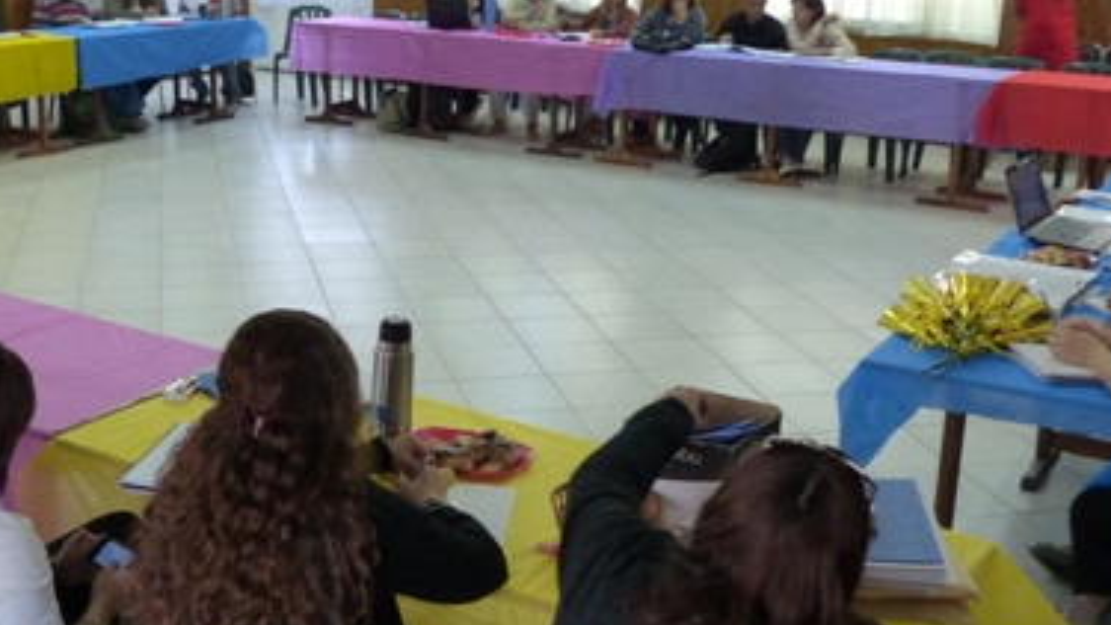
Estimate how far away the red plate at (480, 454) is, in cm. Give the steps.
Edge pixels: (419, 441), (532, 448)
Actual size ~ 19.5 cm
Size in the image = sqrt((532 - 419)**2 + (448 - 441)**2) = 113 px
Focal length ~ 1400 px
Depth = focal length * actual size / size in the image = 1400 * 19.5 / 113 = 241.6 cm
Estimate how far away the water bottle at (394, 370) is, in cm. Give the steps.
Edge pixels: (394, 316), (390, 438)
Actual size ~ 21.4 cm
Size in the image = sqrt((394 - 390)**2 + (438 - 316)**2) = 122 px
Depth = focal length * actual size / size in the image = 1400 * 21.4 / 122 = 245.6 cm
